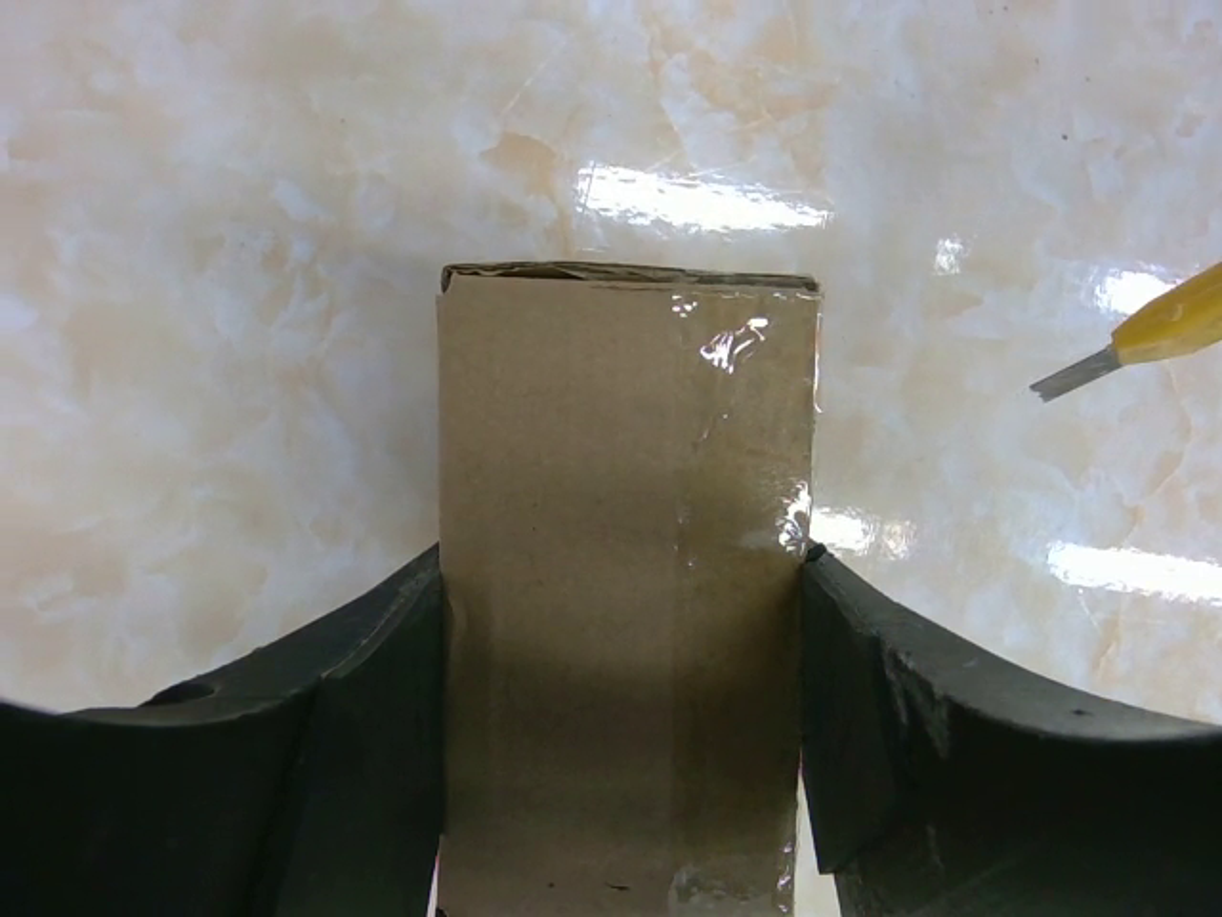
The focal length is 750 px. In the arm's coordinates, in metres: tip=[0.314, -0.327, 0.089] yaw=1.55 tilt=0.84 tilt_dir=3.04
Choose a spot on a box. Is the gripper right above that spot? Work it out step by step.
Box: at (631, 405)
Spot straight below the gripper: (625, 555)
Gap right in the picture: about -0.002 m
Gap up in the picture: about 0.028 m
Picture right, in the arm's axes = (cos(yaw), sin(yaw)) = (cos(1.55), sin(1.55)) = (0.021, 1.000)
Picture up, in the arm's axes = (-sin(yaw), cos(yaw)) = (-1.000, 0.021)
Move = gap right * picture right + gap up * picture up = -0.002 * (0.021, 1.000) + 0.028 * (-1.000, 0.021) = (-0.028, -0.001) m
Goal = tip + move = (0.314, -0.327) + (-0.028, -0.001) = (0.286, -0.328) m
Length of the move = sqrt((-0.028)^2 + (-0.001)^2) = 0.028 m
Lined up (within 0.02 m)? 0.028 >= 0.02, so no
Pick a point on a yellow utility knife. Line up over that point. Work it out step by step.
Yellow utility knife: at (1177, 323)
Spot straight below the gripper: (625, 555)
Gap right in the picture: about 0.087 m
Gap up in the picture: about 0.042 m
Picture right, in the arm's axes = (cos(yaw), sin(yaw)) = (cos(1.55), sin(1.55)) = (0.021, 1.000)
Picture up, in the arm's axes = (-sin(yaw), cos(yaw)) = (-1.000, 0.021)
Move = gap right * picture right + gap up * picture up = 0.087 * (0.021, 1.000) + 0.042 * (-1.000, 0.021) = (-0.040, 0.088) m
Goal = tip + move = (0.314, -0.327) + (-0.040, 0.088) = (0.274, -0.239) m
Length of the move = sqrt((-0.040)^2 + 0.088^2) = 0.097 m
Lined up to begin with (within 0.02 m)? 0.097 >= 0.02, so no
